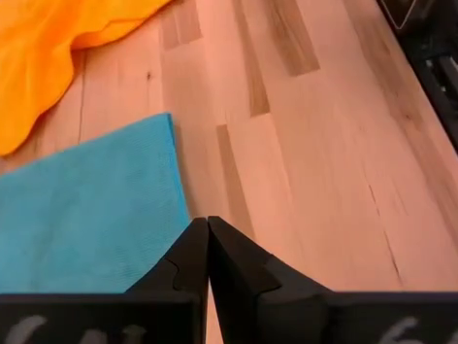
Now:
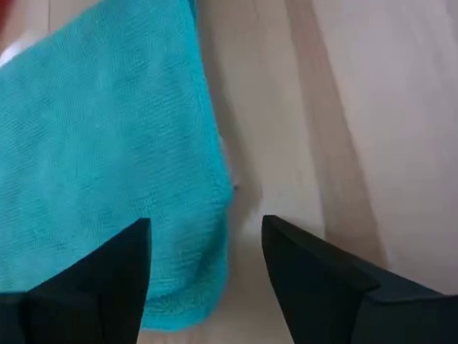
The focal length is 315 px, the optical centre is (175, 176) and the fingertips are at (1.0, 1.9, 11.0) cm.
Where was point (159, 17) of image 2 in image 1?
[155, 144]
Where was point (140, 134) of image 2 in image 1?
[142, 204]
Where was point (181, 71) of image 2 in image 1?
[165, 175]
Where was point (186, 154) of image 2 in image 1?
[169, 216]
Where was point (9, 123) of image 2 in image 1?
[47, 193]
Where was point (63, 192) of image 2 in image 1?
[88, 238]
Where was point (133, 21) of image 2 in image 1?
[139, 145]
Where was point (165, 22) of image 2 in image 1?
[158, 149]
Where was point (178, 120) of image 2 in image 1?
[165, 198]
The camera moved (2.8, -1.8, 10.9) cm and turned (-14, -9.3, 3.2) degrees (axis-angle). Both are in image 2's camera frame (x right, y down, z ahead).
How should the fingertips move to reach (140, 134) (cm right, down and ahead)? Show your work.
Match in image 1: (142, 204)
Lens distortion: small
With the camera's turn undone = (142, 204) rotated by (14, 9.3, -3.2) degrees = (193, 127)
Parallax in x = 193 - 140 = 53 px
Pixels from centre = 193 - 175 = 18 px
Depth = (focal length * move right - pixels from centre * move ahead) / parallax = (315 * 2.8 - 18 * 10.9) / 53 = (882 - 196.2) / 53 = 685.8 / 53 = 12.9 cm
Right of the camera = (x - centre x) * depth / focal length = (140 - 175) * 12.9 / 315 = -1.4 cm
Down from the camera = (y - centre y) * depth / focal length = (134 - 176) * 12.9 / 315 = -1.7 cm
Offset = (right, down, depth) - fingertips = (-1.4, -1.7, 12.9) - (1.0, 1.9, 11.0) = (-2.4, -3.6, 1.9) cm
If I closed now, would that point be between the fingertips? no
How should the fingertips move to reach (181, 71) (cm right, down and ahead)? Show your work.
Match in image 1: (165, 175)
Lens distortion: small
With the camera's turn undone = (165, 175) rotated by (14, 9.3, -3.2) degrees = (215, 95)
Parallax in x = 215 - 181 = 34 px
Pixels from centre = 215 - 175 = 40 px
Depth = (focal length * move right - pixels from centre * move ahead) / parallax = (315 * 2.8 - 40 * 10.9) / 34 = (882 - 436) / 34 = 446 / 34 = 13.1 cm
Right of the camera = (x - centre x) * depth / focal length = (181 - 175) * 13.1 / 315 = 0.2 cm
Down from the camera = (y - centre y) * depth / focal length = (71 - 176) * 13.1 / 315 = -4.4 cm
Offset = (right, down, depth) - fingertips = (0.2, -4.4, 13.1) - (1.0, 1.9, 11.0) = (-0.8, -6.3, 2.1) cm
If I closed now, would that point be between the fingertips? no
